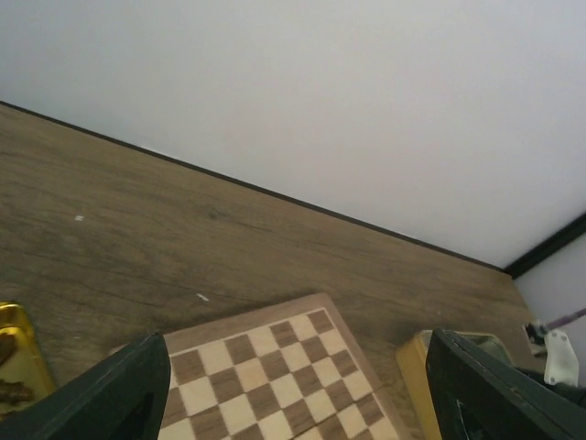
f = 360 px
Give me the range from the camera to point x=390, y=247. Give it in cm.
71.0 cm or so.
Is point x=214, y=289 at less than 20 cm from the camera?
No.
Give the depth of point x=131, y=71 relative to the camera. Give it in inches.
Depth: 20.1 in.
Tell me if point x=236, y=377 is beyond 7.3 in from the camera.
Yes.
